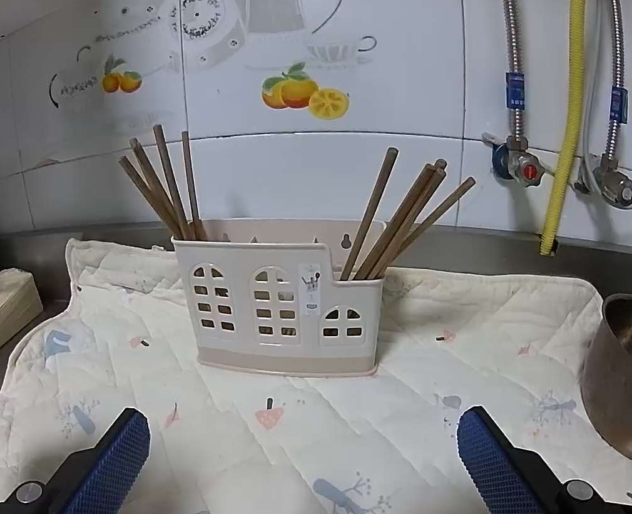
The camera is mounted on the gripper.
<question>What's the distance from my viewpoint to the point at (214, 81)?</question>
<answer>42.4 centimetres</answer>
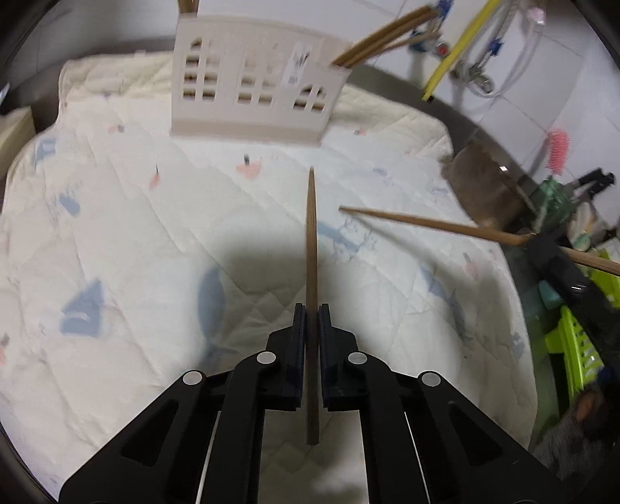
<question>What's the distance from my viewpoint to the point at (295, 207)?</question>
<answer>20.6 centimetres</answer>
